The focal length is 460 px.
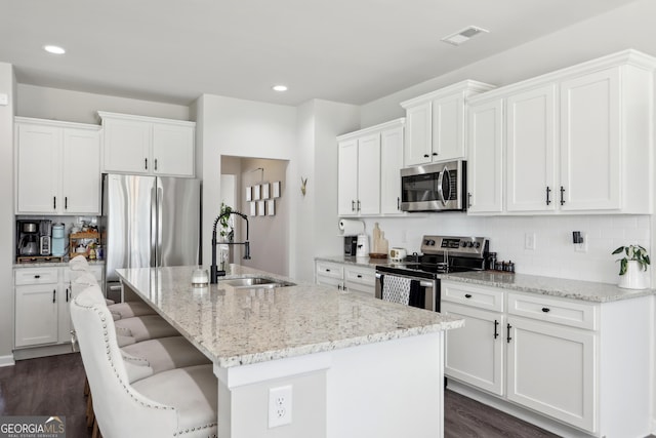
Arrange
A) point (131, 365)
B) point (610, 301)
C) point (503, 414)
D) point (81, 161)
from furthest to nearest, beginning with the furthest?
point (81, 161) > point (503, 414) > point (610, 301) > point (131, 365)

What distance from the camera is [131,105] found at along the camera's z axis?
5254mm

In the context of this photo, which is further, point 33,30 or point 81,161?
point 81,161

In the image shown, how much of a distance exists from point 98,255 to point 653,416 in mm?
4931

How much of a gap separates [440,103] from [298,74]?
1.40 m

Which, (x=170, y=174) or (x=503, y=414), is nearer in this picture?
(x=503, y=414)

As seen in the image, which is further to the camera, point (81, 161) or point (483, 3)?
point (81, 161)

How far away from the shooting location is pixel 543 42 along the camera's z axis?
3.47 m

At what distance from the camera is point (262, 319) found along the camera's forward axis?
70.2 inches

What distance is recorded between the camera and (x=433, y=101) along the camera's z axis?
3977mm

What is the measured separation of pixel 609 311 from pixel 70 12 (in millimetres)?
3873

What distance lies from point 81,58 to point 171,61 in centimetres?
77

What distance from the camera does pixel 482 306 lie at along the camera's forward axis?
10.4 ft

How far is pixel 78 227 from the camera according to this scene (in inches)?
195

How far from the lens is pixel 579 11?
10.0 feet

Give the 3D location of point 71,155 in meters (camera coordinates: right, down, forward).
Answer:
(-2.62, -0.65, 4.67)

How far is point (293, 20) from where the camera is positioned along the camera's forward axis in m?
3.22

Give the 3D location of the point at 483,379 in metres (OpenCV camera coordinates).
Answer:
(1.09, 1.12, 3.21)

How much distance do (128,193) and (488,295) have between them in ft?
11.5

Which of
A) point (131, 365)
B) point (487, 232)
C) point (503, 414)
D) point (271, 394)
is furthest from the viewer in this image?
point (487, 232)

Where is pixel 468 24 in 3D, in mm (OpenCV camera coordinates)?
(1000, -1382, 3246)

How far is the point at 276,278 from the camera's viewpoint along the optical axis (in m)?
3.16

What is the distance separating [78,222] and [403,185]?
138 inches
